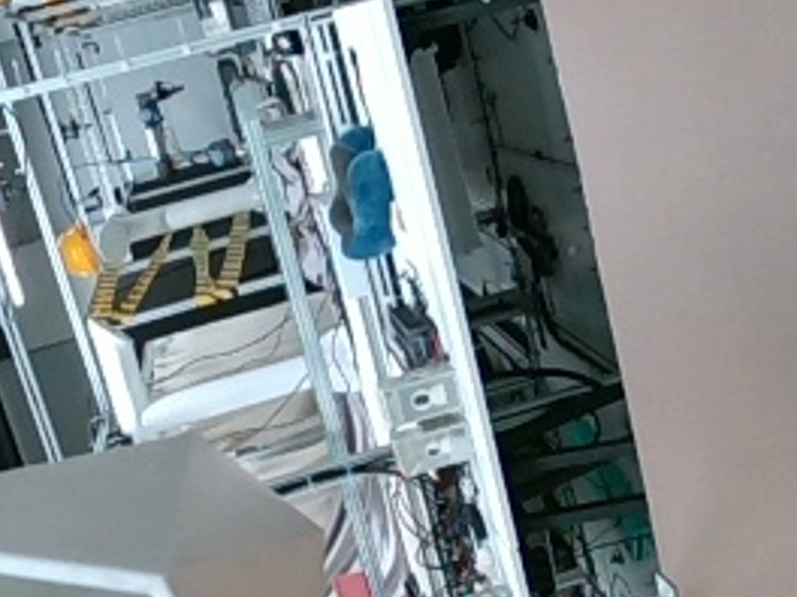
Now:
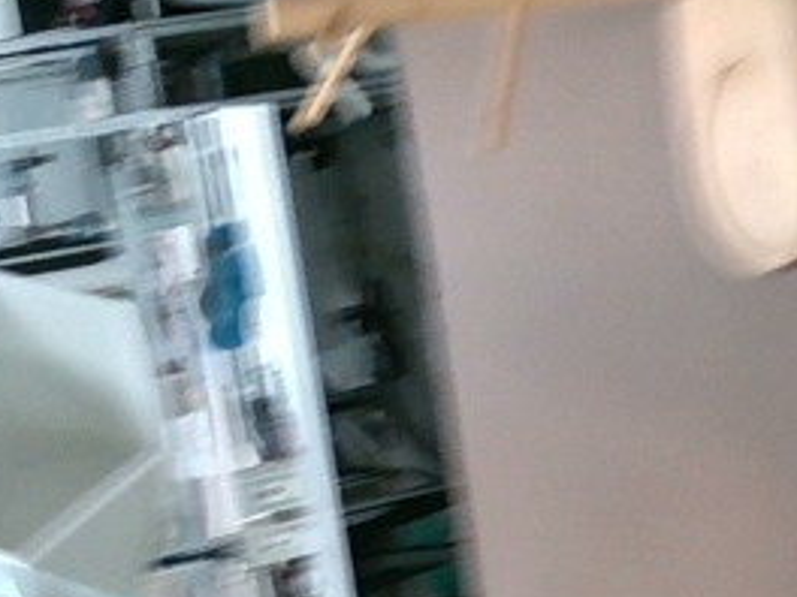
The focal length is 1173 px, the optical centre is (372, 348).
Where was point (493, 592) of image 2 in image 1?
[656, 486]
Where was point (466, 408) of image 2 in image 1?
[616, 292]
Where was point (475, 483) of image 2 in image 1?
[630, 372]
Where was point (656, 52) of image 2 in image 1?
out of view
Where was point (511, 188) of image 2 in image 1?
[653, 38]
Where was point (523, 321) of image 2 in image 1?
[675, 187]
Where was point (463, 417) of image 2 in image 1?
[613, 302]
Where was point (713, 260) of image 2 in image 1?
out of view
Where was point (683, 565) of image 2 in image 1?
out of view
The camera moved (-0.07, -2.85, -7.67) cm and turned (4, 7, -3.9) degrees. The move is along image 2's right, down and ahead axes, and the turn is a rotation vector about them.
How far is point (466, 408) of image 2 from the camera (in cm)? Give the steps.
In image 1: (616, 292)
Lens distortion: small
Corrected for the turn = (616, 292) rotated by (-4, -7, 3.9) degrees = (470, 386)
Disparity in y = 386 - 408 = -22 px
Pixels from centre = 386 - 348 = 38 px
Depth = (focal length · move down - pixels from centre · move ahead) / disparity = (1173 · (-2.85) - 38 · (-7.67)) / (-22) = (-3343.05 - (-291.46)) / (-22) = -3051.59 / (-22) = 138.7 cm
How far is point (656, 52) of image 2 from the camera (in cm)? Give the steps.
In image 1: out of view, so can't triangulate
Estimated depth ≈ 80.3 cm
